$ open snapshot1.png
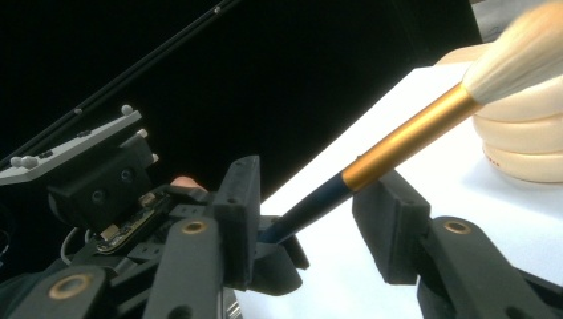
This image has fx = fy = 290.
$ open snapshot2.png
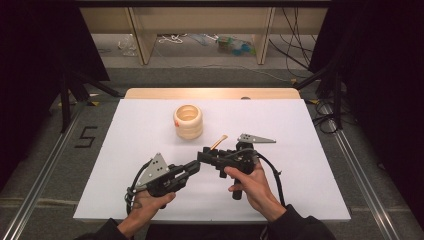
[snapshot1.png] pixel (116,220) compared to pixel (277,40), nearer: pixel (116,220)
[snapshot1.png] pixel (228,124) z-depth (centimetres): 97.1
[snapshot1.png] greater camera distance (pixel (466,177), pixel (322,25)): pixel (322,25)
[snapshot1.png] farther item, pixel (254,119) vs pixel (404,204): pixel (254,119)
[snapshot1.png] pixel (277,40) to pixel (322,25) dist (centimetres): 17.3
